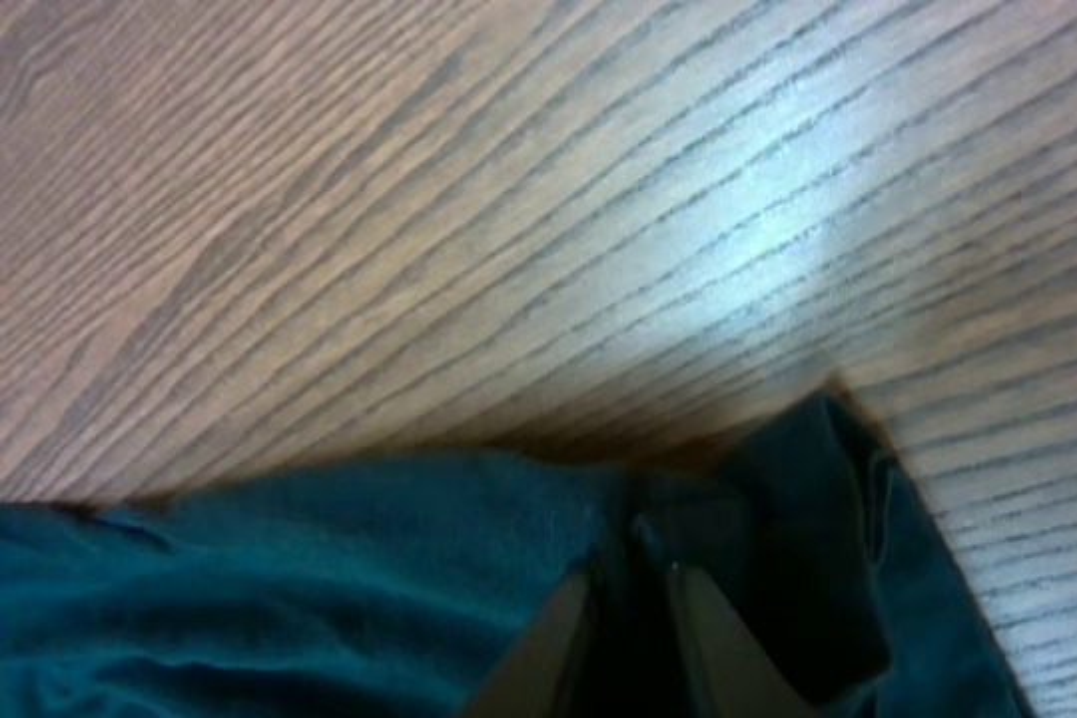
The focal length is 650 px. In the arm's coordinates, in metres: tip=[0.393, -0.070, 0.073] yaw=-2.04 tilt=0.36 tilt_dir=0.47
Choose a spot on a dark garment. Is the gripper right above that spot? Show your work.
Dark garment: pixel (312, 591)
Where the gripper would land: (724, 426)
Gap right in the picture ≈ -0.140 m
Gap up in the picture ≈ -0.075 m
Picture right, in the arm's axes = (cos(yaw), sin(yaw)) = (cos(-2.04), sin(-2.04)) = (-0.452, -0.892)
Picture up, in the arm's axes = (-sin(yaw), cos(yaw)) = (0.892, -0.452)
Move = gap right × picture right + gap up × picture up = -0.140 × (-0.452, -0.892) + (-0.075) × (0.892, -0.452) = (-0.004, 0.159) m
Goal = tip + move = (0.393, -0.070) + (-0.004, 0.159) = (0.389, 0.089) m
Distance to move = √((-0.004)² + 0.159²) = 0.159 m
Lined up (within 0.02 m)? 0.159 ≥ 0.02, so no
